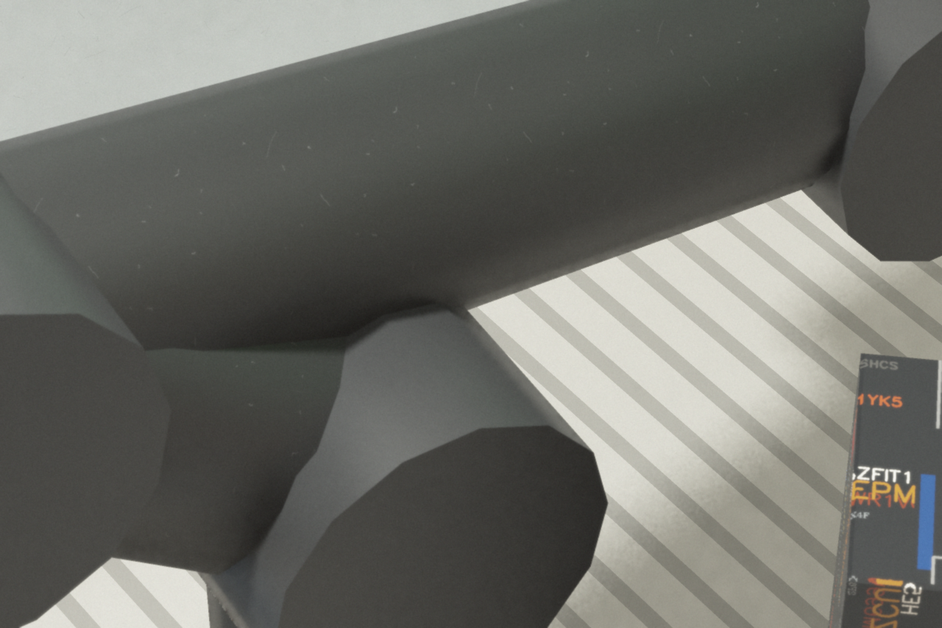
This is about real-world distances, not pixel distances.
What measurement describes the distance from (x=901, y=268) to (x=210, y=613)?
1.164ft

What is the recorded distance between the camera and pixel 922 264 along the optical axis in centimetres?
96.3

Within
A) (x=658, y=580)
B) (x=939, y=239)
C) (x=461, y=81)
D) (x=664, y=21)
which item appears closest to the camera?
(x=461, y=81)

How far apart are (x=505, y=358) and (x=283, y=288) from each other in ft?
0.206

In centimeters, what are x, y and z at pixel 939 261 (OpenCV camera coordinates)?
(14.4, -1.6, 96.4)

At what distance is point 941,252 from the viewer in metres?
0.759

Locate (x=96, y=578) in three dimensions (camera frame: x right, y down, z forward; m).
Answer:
(-0.104, 0.073, 0.868)

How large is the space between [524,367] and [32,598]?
386 mm

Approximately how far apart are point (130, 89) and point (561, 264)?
1509mm

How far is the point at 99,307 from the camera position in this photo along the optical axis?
53.4 centimetres

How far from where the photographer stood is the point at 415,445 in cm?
59.2

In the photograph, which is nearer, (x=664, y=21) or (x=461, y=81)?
(x=461, y=81)

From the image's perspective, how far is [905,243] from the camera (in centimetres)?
74.9

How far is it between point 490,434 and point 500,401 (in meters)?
0.011

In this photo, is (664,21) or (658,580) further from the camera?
(658,580)

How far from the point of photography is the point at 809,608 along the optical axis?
2.821 feet

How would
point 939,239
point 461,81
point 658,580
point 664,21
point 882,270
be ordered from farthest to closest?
point 882,270 > point 658,580 > point 939,239 > point 664,21 > point 461,81

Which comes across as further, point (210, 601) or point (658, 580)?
point (658, 580)

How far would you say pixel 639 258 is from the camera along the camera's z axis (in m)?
0.965

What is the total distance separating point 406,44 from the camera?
0.640 m

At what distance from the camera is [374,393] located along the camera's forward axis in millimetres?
602

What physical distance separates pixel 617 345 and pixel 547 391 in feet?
0.095

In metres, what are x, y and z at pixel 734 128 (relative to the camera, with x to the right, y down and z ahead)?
(0.057, -0.040, 0.682)
